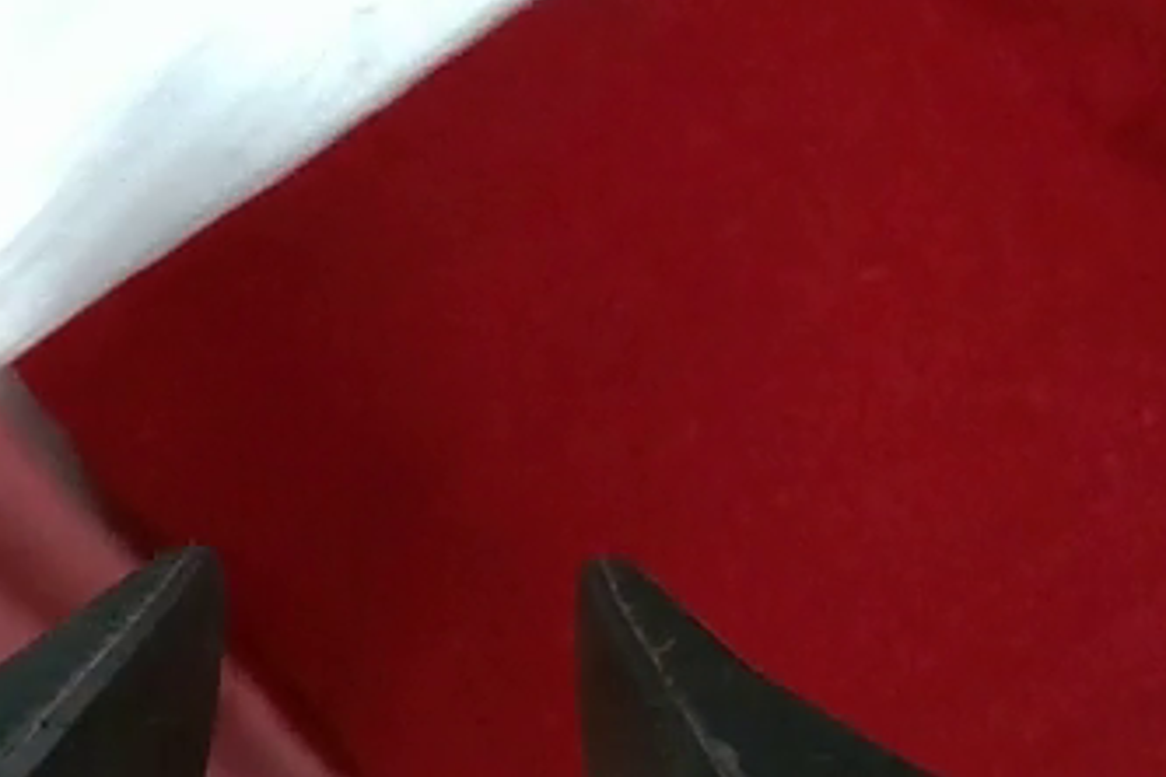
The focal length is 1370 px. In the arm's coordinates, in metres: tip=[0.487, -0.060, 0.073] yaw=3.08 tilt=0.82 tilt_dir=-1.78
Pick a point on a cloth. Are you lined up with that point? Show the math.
Cloth: pixel (1010, 246)
Where the gripper would land, going straight down: (359, 526)
Offset right in the image ≈ 0.096 m
Offset up in the image ≈ 0.040 m
Image right, in the arm's axes = (cos(yaw), sin(yaw)) = (cos(3.08), sin(3.08)) = (-0.998, 0.062)
Image up, in the arm's axes = (-sin(yaw), cos(yaw)) = (-0.062, -0.998)
Move = offset right × image right + offset up × image up = 0.096 × (-0.998, 0.062) + 0.040 × (-0.062, -0.998) = (-0.098, -0.034) m
Target = tip + move = (0.487, -0.060) + (-0.098, -0.034) = (0.389, -0.094) m
Distance to move = √((-0.098)² + (-0.034)²) = 0.104 m
Lined up (within 0.02 m)? 0.104 ≥ 0.02, so no
